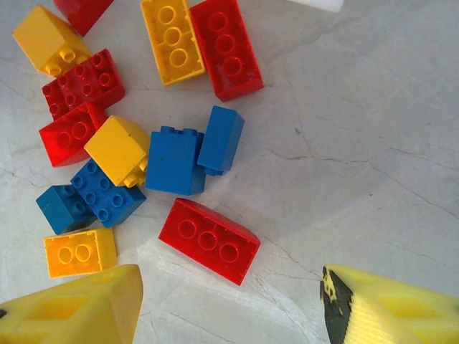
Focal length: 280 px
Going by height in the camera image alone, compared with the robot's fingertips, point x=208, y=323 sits lower.
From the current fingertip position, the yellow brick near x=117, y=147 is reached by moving 0.076m left, 0.004m up and 0.111m forward.
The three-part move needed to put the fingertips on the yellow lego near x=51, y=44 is 0.129m left, 0.067m up and 0.155m forward.
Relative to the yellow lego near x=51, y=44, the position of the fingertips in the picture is lower.
